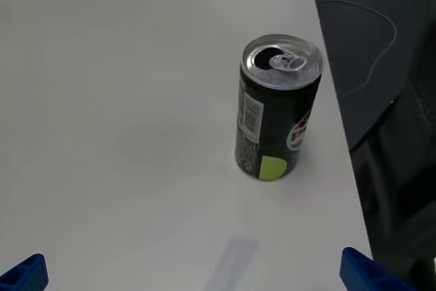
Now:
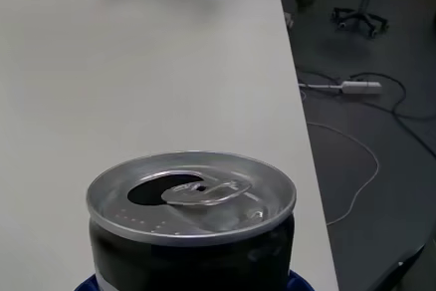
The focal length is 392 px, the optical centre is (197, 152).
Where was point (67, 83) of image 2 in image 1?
[132, 1]
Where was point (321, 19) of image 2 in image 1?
out of view
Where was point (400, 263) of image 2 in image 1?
[392, 101]
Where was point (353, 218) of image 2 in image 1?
[372, 87]
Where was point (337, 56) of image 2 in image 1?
out of view
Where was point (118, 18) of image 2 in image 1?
out of view
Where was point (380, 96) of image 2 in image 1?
out of view
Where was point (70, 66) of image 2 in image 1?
out of view
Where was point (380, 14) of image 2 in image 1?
out of view
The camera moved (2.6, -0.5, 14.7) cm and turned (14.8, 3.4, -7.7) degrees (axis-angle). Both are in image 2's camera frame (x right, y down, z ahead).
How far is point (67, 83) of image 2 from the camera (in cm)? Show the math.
Match in image 1: (132, 1)
Lens distortion: small
Without the rotation = (132, 1) rotated by (-14.8, -3.4, 7.7) degrees = (126, 100)
Parallax in x = 126 − 67 = 59 px
Pixels from centre = 126 − 197 = -71 px
Depth = (focal length × move right − pixels from centre × move ahead) / parallax = (392 × 2.6 − (-71) × 14.7) / 59 = (1019.2 − (-1043.7)) / 59 = 2062.9 / 59 = 35.0 cm
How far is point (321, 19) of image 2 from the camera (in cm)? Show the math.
Match in image 1: out of view, so can't triangulate
Estimated depth ≈ 288.6 cm
